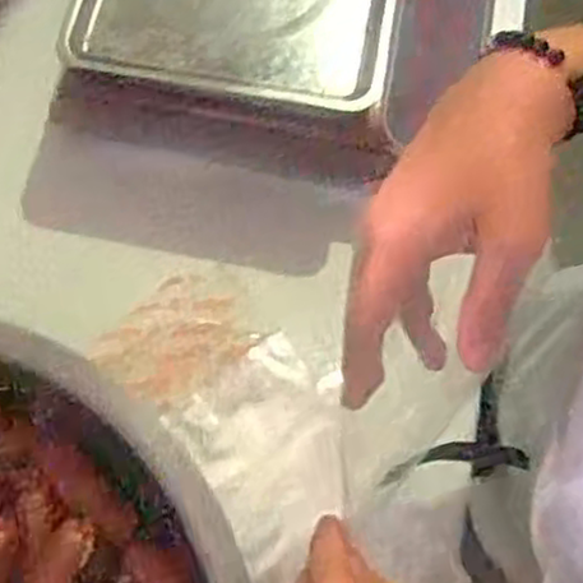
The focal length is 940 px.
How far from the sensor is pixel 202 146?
726 millimetres

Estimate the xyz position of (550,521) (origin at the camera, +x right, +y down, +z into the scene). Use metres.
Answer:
(0.113, 0.100, 0.449)

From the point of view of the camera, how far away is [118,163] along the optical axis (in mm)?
712

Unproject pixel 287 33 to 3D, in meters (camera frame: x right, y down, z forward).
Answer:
(-0.002, -0.192, 0.690)

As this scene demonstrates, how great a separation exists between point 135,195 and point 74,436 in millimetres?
191

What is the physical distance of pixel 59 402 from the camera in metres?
0.635

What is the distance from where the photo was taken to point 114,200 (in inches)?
28.14

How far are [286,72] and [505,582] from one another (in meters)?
0.364

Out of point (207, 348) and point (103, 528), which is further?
point (207, 348)

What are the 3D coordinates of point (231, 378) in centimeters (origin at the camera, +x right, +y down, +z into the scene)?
(-4.4, 6.1, 68.3)

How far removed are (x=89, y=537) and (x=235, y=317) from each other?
0.183 m

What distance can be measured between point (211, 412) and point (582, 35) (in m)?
0.360

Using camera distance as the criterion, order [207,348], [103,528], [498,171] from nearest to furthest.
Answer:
[498,171]
[103,528]
[207,348]

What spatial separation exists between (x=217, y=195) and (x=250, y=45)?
122 millimetres

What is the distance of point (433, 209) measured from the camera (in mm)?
456

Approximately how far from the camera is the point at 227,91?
0.666 meters

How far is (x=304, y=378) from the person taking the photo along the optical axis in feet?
2.271

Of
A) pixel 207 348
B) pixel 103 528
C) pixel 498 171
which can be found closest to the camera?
pixel 498 171

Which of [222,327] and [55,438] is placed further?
[222,327]

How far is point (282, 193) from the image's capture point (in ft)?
2.419

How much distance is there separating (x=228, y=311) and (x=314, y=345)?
0.066 m

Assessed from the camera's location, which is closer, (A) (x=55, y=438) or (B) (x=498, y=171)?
(B) (x=498, y=171)

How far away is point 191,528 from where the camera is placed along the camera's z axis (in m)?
0.633
